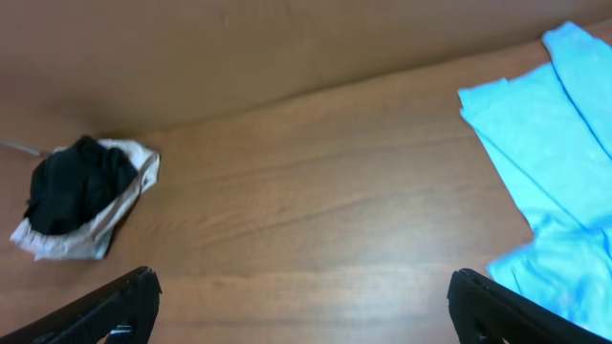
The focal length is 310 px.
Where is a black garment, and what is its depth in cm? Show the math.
Pixel: (83, 176)
Edges: (52, 156), (96, 214)
Apparent span = √((96 - 52)² + (214 - 156)²) = 73 px
True span ≈ 15.9 cm
Distance from the camera = focal length · true span / apparent span = 310 · 15.9 / 73 = 67.5 cm
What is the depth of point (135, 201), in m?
0.731
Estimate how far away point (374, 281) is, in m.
0.496
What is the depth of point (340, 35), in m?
0.547
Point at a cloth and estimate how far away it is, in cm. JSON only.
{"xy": [538, 115], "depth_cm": 50.9}
